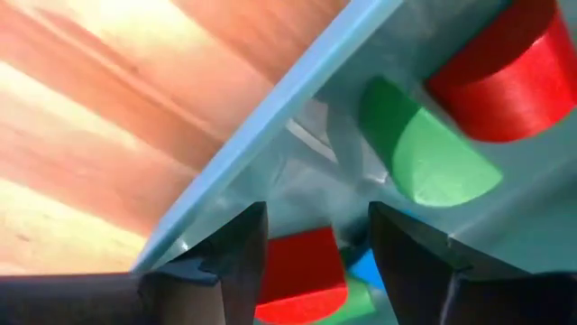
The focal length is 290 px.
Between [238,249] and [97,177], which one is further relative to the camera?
[97,177]

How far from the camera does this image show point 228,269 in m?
0.063

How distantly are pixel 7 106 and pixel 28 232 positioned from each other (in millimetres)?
57

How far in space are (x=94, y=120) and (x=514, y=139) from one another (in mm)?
139

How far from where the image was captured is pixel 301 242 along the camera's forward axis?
0.440 ft

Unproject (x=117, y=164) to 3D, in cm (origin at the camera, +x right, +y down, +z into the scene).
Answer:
(-6.5, 0.1, 10.7)

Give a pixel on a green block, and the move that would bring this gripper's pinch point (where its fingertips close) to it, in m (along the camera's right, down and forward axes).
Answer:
(424, 158), offset (0.027, -0.020, -0.024)

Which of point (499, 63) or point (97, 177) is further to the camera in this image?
point (97, 177)

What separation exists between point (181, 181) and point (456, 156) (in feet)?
0.317

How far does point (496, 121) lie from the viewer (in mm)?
93

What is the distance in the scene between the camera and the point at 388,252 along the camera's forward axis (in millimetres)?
88

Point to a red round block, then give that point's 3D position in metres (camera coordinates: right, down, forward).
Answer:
(505,81), at (0.061, -0.024, 0.085)

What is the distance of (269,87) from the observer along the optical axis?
0.099 metres

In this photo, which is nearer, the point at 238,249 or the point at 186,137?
the point at 238,249

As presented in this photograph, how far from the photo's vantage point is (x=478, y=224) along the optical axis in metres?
0.150

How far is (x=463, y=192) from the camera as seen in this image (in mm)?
90

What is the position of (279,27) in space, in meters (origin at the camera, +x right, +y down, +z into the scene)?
(-0.004, -0.041, 0.089)

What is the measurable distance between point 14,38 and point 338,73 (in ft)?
0.311

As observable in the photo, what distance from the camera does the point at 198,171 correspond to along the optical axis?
0.371ft
